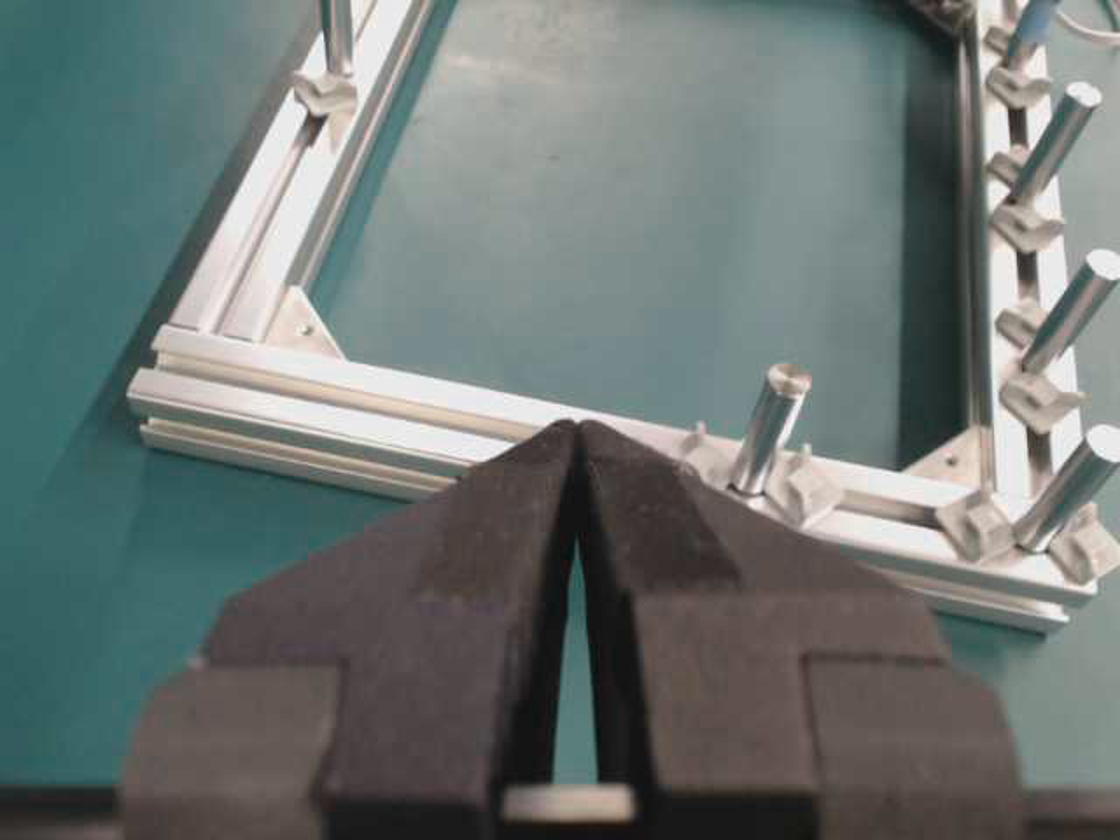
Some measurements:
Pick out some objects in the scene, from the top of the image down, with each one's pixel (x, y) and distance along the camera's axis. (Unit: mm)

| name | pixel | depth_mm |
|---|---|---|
| silver metal rod | [342, 34] | 422 |
| silver metal rod | [1078, 102] | 380 |
| silver metal rod | [1098, 277] | 333 |
| aluminum profile frame | [245, 373] | 353 |
| silver metal rod | [779, 403] | 300 |
| silver metal rod | [1080, 478] | 303 |

